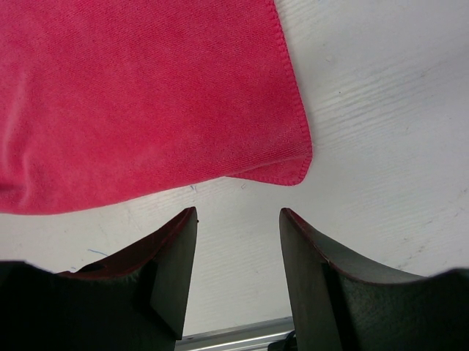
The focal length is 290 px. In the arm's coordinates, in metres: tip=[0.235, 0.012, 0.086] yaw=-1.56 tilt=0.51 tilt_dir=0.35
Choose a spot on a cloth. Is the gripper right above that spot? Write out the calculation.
Cloth: at (135, 98)
Where the gripper would land: (257, 165)
Offset right in the image ≈ -0.090 m
Offset up in the image ≈ 0.048 m
Image right, in the arm's axes = (cos(yaw), sin(yaw)) = (cos(-1.56), sin(-1.56)) = (0.011, -1.000)
Image up, in the arm's axes = (-sin(yaw), cos(yaw)) = (1.000, 0.011)
Move = offset right × image right + offset up × image up = -0.090 × (0.011, -1.000) + 0.048 × (1.000, 0.011) = (0.047, 0.091) m
Goal = tip + move = (0.235, 0.012) + (0.047, 0.091) = (0.282, 0.103) m
Length of the move = √(0.047² + 0.091²) = 0.102 m
Lined up (within 0.02 m)? 0.102 ≥ 0.02, so no
